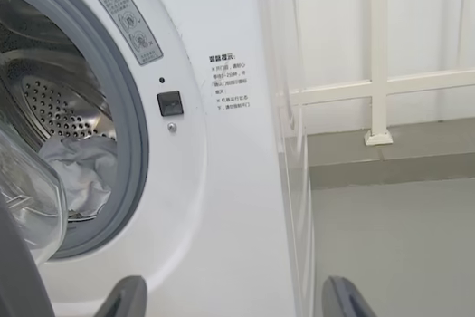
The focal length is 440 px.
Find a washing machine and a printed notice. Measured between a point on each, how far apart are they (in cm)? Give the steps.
Washing machine: pixel (86, 11), depth ~ 37.2 cm
Printed notice: pixel (231, 74), depth ~ 35.6 cm
Gap in the image plane ~ 13.4 cm
Depth gap = 37.2 - 35.6 = 1.6 cm
Distance = sqrt(gap in the image plane**2 + depth gap**2) = sqrt(13.4**2 + 1.6**2) = 13.5 cm
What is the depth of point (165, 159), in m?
0.427
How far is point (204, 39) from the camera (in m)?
0.346
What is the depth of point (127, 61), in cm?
38.6
